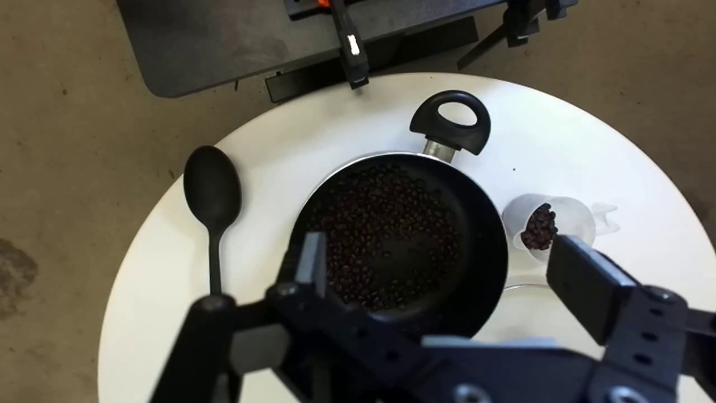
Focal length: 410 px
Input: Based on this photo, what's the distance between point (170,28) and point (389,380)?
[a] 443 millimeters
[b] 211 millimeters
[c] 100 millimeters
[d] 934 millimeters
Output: [a] 443 millimeters
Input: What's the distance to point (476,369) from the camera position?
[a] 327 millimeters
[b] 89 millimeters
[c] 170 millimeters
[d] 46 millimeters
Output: [b] 89 millimeters
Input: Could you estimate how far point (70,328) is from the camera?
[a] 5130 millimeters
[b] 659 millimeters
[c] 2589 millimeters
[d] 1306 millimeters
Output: [d] 1306 millimeters
